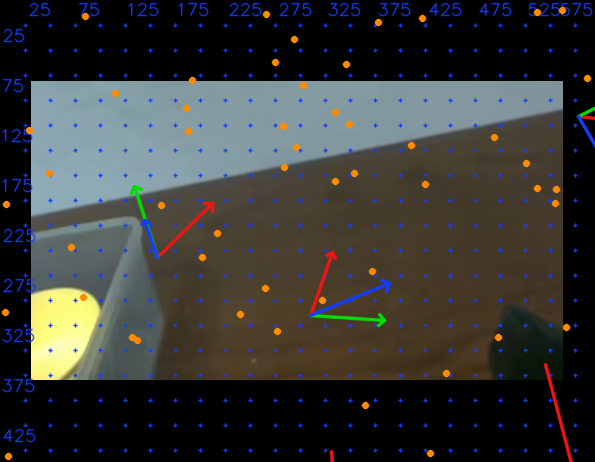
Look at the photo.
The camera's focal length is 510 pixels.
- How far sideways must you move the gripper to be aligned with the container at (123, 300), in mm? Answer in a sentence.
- The lateral move that lines the hand up with the container at (123, 300) is 80 mm to the left.
